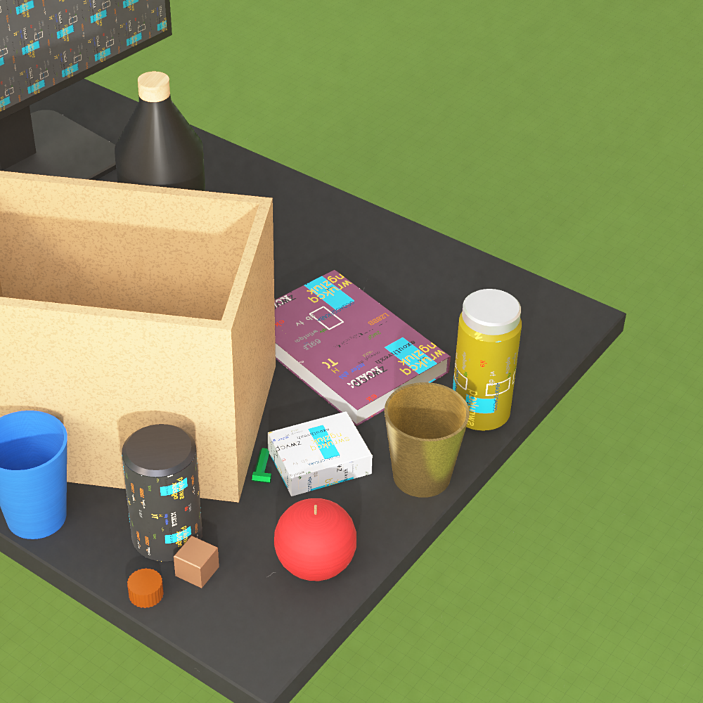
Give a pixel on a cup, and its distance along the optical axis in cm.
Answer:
(37, 487), 130.0 cm

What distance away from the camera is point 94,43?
179.9 centimetres

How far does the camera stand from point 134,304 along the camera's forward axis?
1.500 meters

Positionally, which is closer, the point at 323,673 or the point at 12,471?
the point at 12,471

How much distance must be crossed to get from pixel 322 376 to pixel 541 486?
101.6cm

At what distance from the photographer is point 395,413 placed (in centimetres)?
139.5

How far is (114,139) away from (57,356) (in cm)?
63.4

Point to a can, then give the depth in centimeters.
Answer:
(162, 490), 126.8 centimeters

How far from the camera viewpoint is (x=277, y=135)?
3.222 metres

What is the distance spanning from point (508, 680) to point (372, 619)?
0.229m

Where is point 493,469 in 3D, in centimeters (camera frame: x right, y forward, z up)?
(14.4, 145.9, -11.9)

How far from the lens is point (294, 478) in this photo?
138.6cm

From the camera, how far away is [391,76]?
3422 mm

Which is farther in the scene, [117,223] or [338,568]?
[117,223]

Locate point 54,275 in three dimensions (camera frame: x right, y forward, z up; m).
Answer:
(-0.307, 1.489, 0.079)

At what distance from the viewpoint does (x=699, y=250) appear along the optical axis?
9.626 feet

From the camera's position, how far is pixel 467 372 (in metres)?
1.425

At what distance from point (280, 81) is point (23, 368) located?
2182 mm
